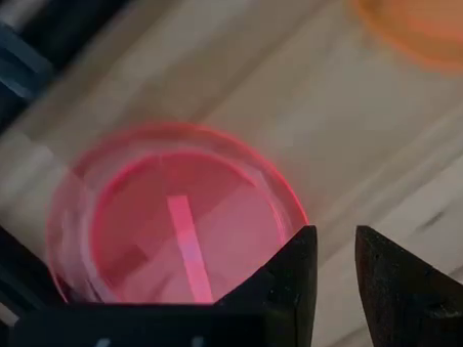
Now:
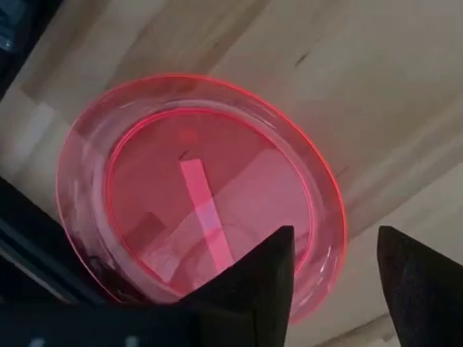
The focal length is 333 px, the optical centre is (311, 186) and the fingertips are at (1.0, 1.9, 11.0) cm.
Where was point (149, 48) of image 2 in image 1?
[149, 101]
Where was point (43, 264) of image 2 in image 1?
[21, 297]
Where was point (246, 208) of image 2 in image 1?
[224, 238]
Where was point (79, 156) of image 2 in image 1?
[71, 192]
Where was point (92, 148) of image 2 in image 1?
[85, 186]
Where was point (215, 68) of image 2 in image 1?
[206, 119]
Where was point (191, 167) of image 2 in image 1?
[176, 201]
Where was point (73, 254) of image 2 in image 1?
[53, 286]
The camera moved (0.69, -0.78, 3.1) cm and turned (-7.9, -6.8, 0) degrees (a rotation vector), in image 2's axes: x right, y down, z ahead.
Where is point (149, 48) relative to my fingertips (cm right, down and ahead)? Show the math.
In image 1: (149, 101)
Lens distortion: small
With the camera's turn undone = (149, 101) rotated by (7.9, 6.8, 0) degrees = (189, 56)
Disparity in x = 189 - 149 = 40 px
Pixels from centre = 189 - 311 = -122 px
Depth = (focal length * move right - pixels from centre * move ahead) / disparity = (333 * 0.69 - (-122) * 3.1) / 40 = (229.77 - (-378.2)) / 40 = 607.97 / 40 = 15.2 cm
Right of the camera = (x - centre x) * depth / focal length = (149 - 311) * 15.2 / 333 = -7.4 cm
Down from the camera = (y - centre y) * depth / focal length = (48 - 186) * 15.2 / 333 = -6.3 cm
From the fingertips = (right, down, depth) - fingertips = (-7.4, -6.3, 15.2) - (1.0, 1.9, 11.0) = (-8.4, -8.2, 4.2) cm
Would the fingertips close on that exact spot? no
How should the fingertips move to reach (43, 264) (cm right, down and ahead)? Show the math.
In image 1: (21, 297)
Lens distortion: small
With the camera's turn undone = (21, 297) rotated by (7.9, 6.8, 0) degrees = (92, 241)
Disparity in x = 92 - 43 = 49 px
Pixels from centre = 92 - 311 = -219 px
Depth = (focal length * move right - pixels from centre * move ahead) / disparity = (333 * 0.69 - (-219) * 3.1) / 49 = (229.77 - (-678.9)) / 49 = 908.67 / 49 = 18.5 cm
Right of the camera ~ -15.1 cm
Down from the camera ~ 4.4 cm
From the fingertips = (right, down, depth) - fingertips = (-15.1, 4.4, 18.5) - (1.0, 1.9, 11.0) = (-16.1, 2.5, 7.5) cm
Would the fingertips close on that exact spot? no
